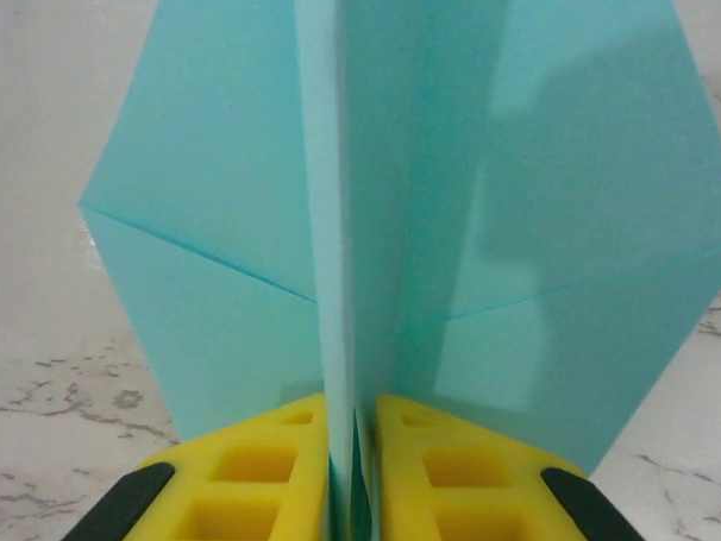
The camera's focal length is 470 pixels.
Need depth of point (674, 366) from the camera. Maybe 9.3 cm.
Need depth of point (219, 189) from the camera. Maybe 8.8 cm.
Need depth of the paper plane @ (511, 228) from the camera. Maybe 9.0 cm.
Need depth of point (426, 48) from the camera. Maybe 8.7 cm.
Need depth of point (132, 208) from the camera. Maybe 8.8 cm.
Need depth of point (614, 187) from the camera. Maybe 8.9 cm.
